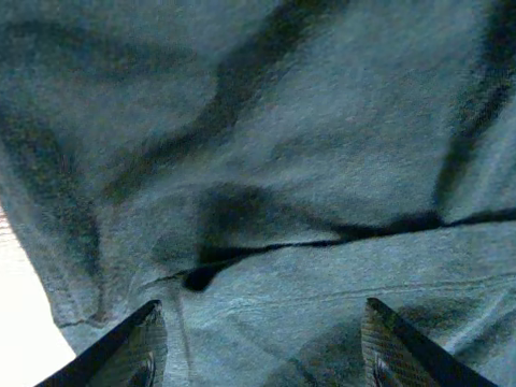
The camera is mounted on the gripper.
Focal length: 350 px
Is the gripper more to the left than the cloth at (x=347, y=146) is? Yep
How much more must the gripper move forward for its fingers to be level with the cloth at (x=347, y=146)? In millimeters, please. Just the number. 37
